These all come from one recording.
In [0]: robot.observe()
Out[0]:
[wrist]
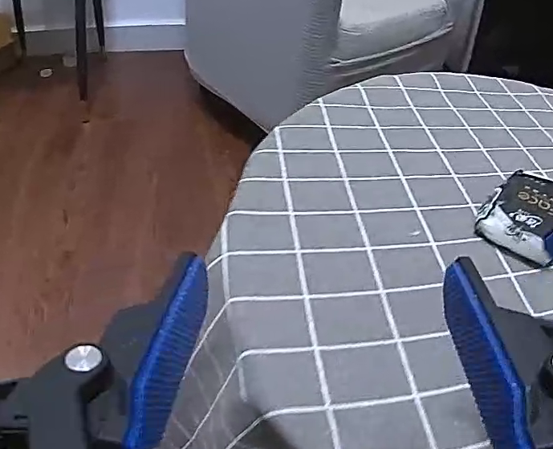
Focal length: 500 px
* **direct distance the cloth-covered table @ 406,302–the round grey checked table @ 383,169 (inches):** 5
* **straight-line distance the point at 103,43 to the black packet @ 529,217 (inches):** 65
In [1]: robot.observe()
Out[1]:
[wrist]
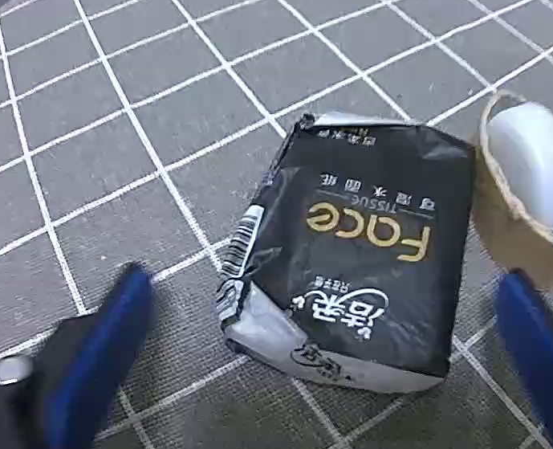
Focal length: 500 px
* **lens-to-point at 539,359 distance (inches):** 3
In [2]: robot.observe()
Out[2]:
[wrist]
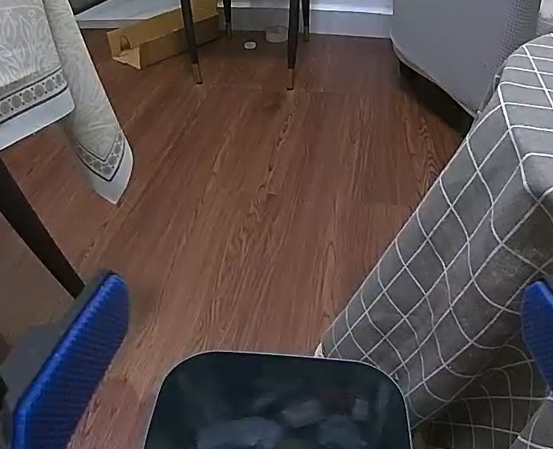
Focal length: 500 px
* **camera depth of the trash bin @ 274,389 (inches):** 20
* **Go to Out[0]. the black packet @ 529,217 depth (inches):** 11
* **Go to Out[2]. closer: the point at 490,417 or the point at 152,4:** point at 490,417
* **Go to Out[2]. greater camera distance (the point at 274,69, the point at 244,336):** point at 274,69
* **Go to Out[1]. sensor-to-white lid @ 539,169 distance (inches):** 4
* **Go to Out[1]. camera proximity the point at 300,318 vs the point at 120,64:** point at 300,318
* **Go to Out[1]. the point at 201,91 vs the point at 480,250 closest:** point at 480,250
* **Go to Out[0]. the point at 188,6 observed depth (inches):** 46
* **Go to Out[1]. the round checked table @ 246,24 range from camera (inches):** 8
